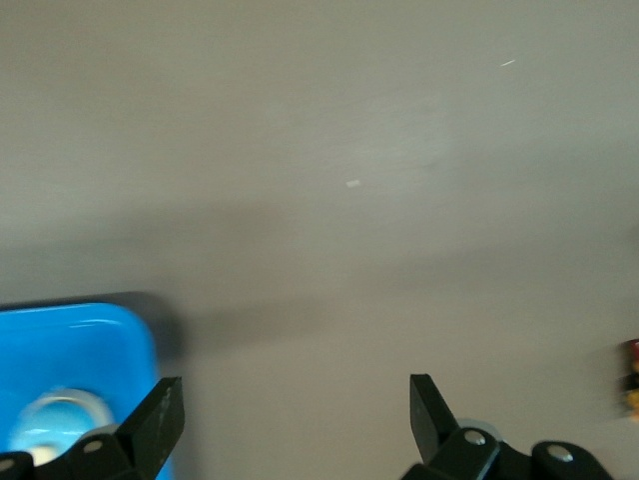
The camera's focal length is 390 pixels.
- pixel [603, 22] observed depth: 329 millimetres
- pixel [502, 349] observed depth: 359 millimetres
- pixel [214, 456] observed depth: 342 millimetres
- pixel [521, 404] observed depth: 368 millimetres
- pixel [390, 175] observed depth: 328 millimetres
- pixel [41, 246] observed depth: 304 millimetres
